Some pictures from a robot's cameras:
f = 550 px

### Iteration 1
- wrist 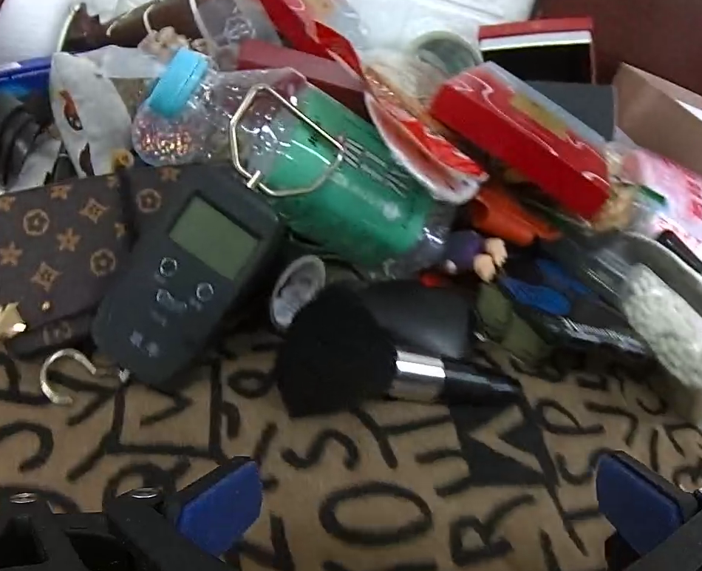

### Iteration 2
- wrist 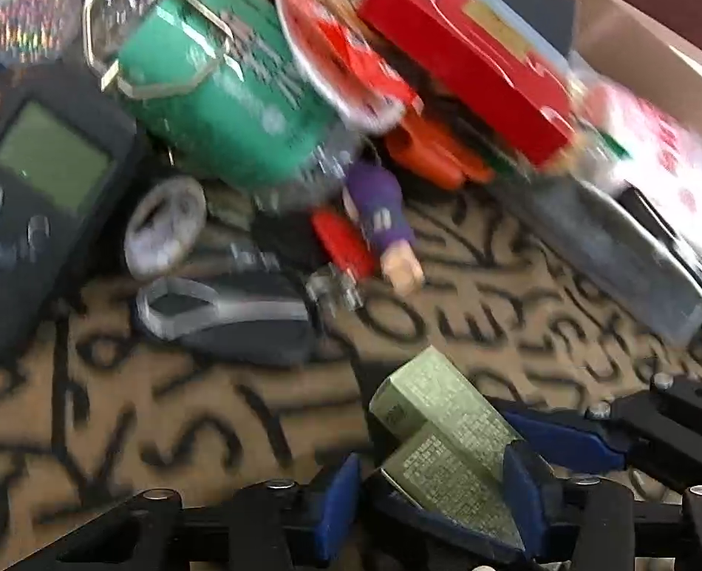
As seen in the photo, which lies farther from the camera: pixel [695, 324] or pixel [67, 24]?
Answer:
pixel [695, 324]
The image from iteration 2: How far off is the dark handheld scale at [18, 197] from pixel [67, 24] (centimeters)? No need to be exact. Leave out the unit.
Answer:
6
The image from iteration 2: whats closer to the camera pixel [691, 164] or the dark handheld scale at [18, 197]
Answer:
dark handheld scale at [18, 197]
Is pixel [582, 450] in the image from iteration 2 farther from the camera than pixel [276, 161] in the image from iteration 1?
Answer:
No
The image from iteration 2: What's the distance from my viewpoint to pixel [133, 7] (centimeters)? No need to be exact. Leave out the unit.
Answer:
15
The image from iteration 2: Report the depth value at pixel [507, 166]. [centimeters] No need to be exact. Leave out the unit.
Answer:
25
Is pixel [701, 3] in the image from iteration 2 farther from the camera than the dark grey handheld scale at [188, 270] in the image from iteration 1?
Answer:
Yes
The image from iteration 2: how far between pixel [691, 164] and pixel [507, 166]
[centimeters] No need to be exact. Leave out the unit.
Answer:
13
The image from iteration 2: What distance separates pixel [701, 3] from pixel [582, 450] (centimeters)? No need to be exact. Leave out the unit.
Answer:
56
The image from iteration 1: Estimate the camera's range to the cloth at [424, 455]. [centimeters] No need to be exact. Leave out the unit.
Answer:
21
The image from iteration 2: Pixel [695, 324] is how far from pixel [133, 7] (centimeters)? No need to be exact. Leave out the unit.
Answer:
30
